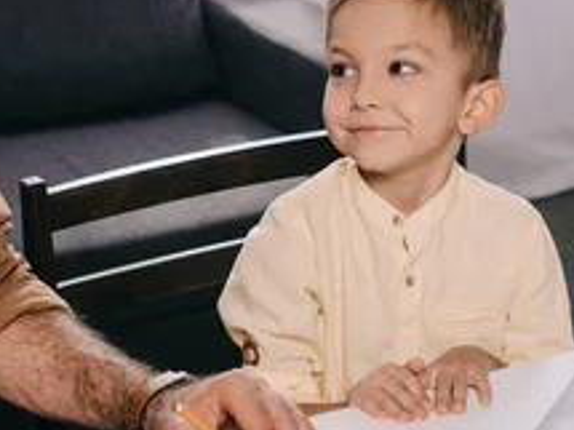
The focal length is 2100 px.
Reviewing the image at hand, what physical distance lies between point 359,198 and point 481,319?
17 centimetres

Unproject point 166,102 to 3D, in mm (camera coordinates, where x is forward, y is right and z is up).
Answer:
(3673, -211, 197)

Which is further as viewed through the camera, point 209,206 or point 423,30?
point 209,206

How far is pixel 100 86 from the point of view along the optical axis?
3.59 metres

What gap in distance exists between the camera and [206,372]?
3.14m

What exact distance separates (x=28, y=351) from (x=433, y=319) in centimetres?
40

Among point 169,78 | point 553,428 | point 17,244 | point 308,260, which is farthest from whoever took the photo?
point 169,78

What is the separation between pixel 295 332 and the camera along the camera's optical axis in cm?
206

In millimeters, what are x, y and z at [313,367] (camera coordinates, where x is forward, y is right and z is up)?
(2071, 26, -150)

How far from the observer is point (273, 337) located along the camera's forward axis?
6.78 ft

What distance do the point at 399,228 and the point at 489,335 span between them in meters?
0.14

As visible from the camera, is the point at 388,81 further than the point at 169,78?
No

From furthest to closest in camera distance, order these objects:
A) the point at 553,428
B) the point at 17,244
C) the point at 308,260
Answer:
the point at 17,244 > the point at 308,260 > the point at 553,428

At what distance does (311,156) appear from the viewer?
7.59 feet

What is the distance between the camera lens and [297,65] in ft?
11.2

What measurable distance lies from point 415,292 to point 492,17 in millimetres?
294

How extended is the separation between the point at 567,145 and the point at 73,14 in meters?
1.46

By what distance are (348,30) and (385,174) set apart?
0.48 feet

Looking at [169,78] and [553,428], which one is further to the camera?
[169,78]

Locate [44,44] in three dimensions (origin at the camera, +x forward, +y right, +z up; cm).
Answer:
(355, -41, 29)

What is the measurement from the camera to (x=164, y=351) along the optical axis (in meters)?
3.08

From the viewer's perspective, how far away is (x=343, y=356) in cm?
209

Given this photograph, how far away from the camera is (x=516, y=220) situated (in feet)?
6.84
